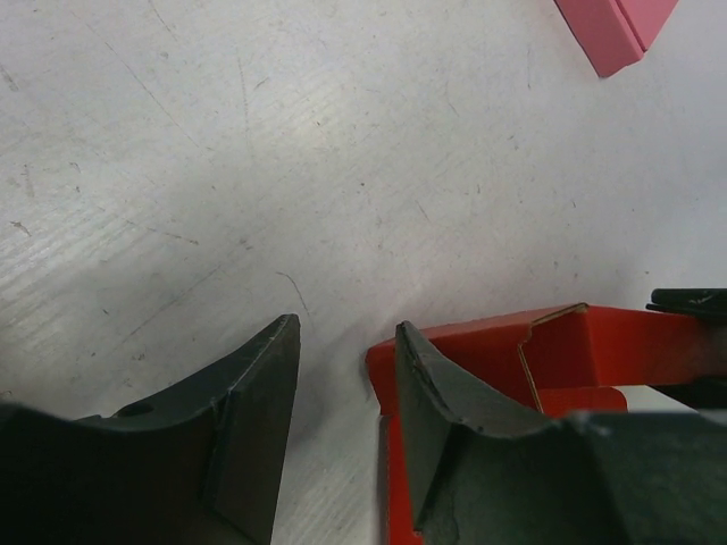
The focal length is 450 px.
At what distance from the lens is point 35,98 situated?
129mm

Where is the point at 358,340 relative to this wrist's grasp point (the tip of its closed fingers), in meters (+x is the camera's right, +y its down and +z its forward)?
(0.004, 0.008, 0.028)

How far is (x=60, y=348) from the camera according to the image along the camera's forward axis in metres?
0.129

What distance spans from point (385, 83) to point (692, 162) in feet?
0.853

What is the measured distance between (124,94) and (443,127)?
130 millimetres

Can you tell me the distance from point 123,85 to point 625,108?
0.924 feet

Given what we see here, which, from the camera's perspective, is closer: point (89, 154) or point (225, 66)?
point (89, 154)

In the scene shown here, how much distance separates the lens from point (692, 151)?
12.47 inches

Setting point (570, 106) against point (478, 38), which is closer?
point (478, 38)

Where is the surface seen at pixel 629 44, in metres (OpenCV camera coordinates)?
(0.146, -0.126, 0.239)

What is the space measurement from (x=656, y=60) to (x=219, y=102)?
300 mm

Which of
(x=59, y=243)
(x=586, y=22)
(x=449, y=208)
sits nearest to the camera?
(x=59, y=243)

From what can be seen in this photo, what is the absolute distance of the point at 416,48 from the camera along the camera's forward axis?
0.651 feet

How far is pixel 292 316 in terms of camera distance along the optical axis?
151 millimetres

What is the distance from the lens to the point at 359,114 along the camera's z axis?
0.182 metres

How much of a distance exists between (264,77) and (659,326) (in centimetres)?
16.1

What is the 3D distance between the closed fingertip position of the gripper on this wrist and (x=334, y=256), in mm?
36

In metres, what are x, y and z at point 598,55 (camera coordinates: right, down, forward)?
(0.136, -0.128, 0.254)

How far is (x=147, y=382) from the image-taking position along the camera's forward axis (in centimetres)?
14.0

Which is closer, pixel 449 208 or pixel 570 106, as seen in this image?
pixel 449 208

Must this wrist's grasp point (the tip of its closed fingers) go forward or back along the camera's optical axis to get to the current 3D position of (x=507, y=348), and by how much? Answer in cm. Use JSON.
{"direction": "back", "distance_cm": 2.3}

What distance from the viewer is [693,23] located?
1.071ft

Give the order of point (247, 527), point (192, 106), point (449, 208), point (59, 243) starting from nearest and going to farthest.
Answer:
point (247, 527)
point (59, 243)
point (192, 106)
point (449, 208)

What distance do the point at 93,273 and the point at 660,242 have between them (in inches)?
12.60

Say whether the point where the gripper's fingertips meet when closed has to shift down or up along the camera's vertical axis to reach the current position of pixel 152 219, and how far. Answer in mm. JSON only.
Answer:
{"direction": "up", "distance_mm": 36}

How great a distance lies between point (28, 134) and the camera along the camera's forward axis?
127mm

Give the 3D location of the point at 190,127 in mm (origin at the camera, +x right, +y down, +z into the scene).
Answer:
(-57, -50, 149)
